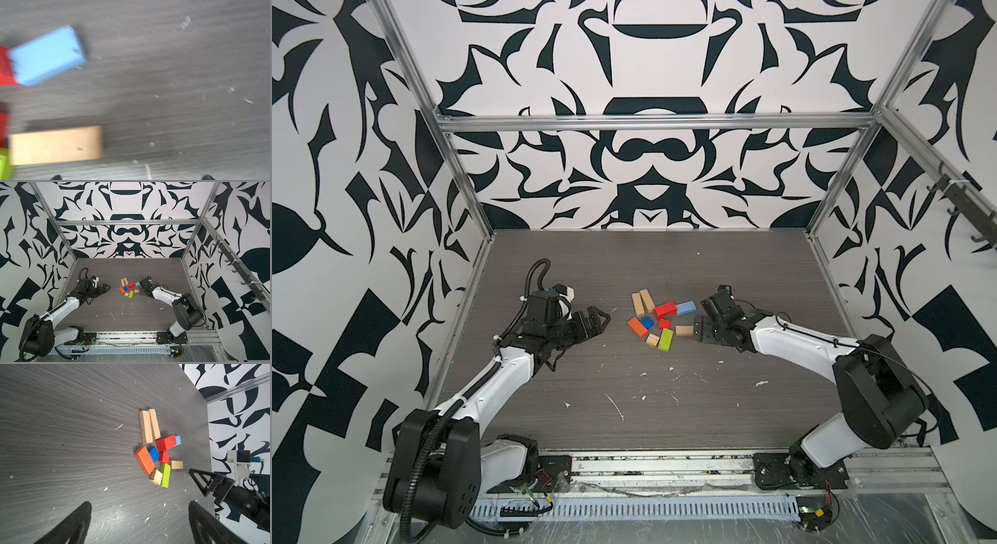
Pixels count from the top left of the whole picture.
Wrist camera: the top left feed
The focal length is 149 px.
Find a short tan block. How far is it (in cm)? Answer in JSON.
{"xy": [55, 145], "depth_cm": 12.3}
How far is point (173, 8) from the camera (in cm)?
13.9
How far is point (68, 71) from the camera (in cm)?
14.3
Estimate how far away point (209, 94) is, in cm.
13.3
